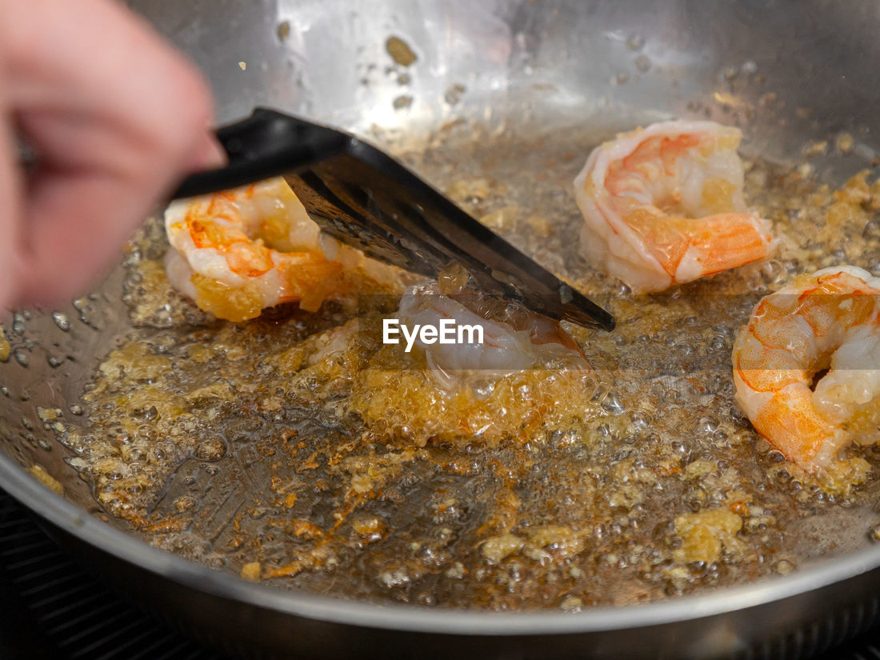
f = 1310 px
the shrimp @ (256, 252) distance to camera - 0.348 m.
